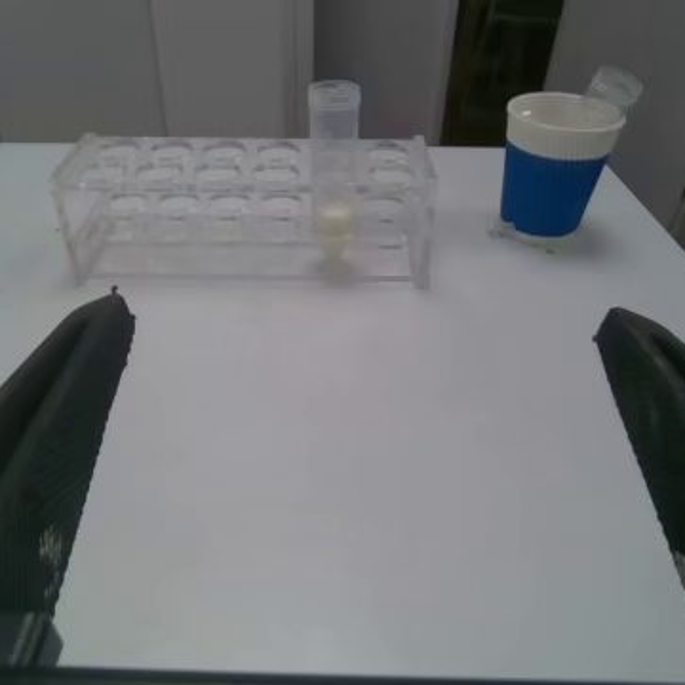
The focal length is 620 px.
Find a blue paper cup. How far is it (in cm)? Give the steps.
Pixel: (556, 174)
Edges: (557, 238), (568, 94)
Apparent size = √((568 - 557)² + (238 - 94)²) = 144 px
True size ≈ 10.3 cm
Depth = focal length · true size / apparent size = 620 · 10.3 / 144 = 44.3 cm
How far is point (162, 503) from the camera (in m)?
0.280
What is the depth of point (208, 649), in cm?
23.0
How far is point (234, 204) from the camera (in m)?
0.389
